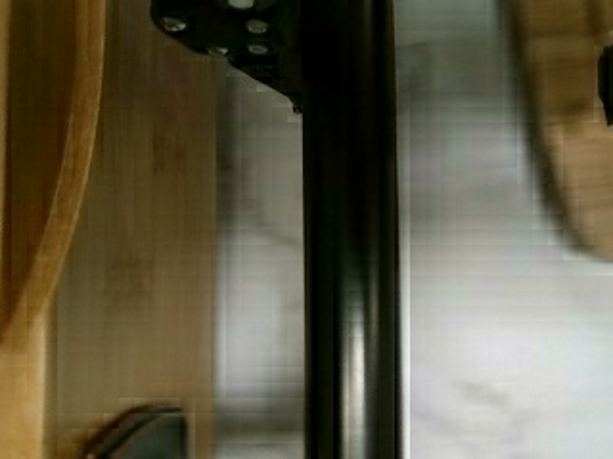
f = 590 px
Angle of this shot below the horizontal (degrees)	80
